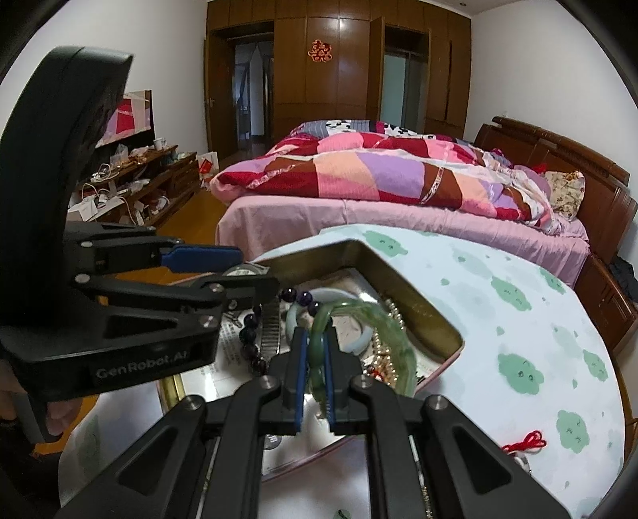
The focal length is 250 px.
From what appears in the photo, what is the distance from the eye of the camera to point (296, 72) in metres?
2.298

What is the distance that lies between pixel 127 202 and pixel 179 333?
1.646 meters

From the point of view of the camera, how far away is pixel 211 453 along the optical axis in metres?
0.059

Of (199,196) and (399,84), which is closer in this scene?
(199,196)

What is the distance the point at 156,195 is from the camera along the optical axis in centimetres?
155.7

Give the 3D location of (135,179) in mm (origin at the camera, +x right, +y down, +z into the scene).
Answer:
(-1288, -680, 1352)

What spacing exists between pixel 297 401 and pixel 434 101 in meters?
3.582

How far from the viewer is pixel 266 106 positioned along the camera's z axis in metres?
3.685

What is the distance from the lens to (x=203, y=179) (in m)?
2.191

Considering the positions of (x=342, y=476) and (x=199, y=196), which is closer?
(x=342, y=476)

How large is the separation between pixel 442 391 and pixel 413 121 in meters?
3.637

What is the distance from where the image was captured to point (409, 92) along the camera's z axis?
8.889 ft

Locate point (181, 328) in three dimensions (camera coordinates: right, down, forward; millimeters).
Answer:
(-42, 18, 70)

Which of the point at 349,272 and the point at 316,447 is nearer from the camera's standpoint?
the point at 316,447

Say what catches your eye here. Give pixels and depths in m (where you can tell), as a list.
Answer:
- tin (418, 315): 0.192 m
- red cord (526, 440)
- green jade bangle (360, 316)

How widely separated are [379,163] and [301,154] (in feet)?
1.269

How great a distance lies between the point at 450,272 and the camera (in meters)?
0.274

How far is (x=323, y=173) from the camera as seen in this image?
790 mm
